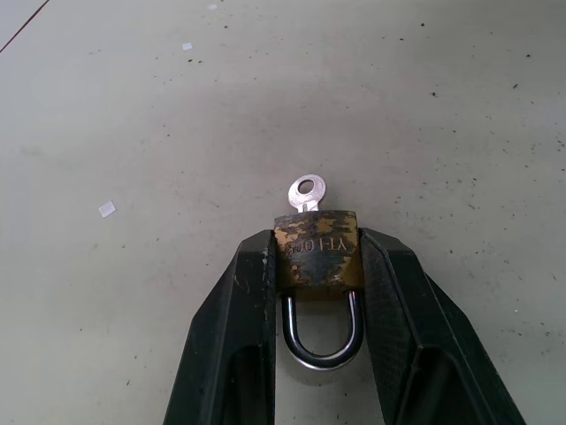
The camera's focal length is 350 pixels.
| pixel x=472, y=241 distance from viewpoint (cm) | 9.8 |
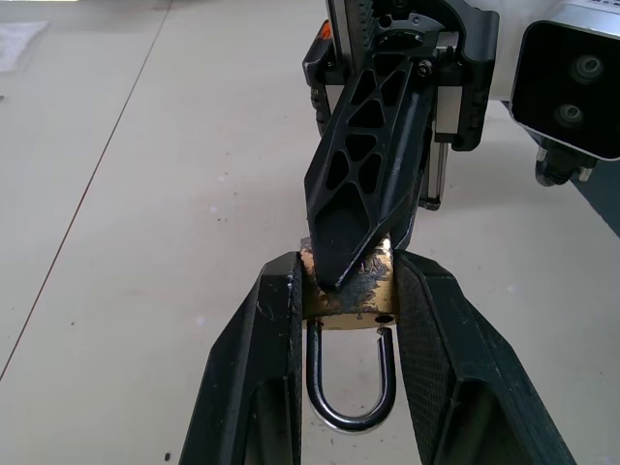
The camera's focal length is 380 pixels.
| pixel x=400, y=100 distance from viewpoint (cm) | 10.7 |
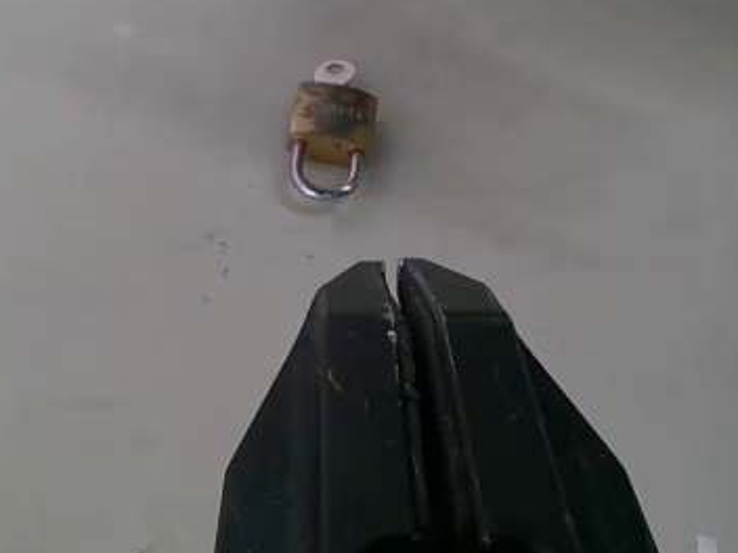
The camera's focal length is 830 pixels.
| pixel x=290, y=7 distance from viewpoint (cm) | 26.6 |
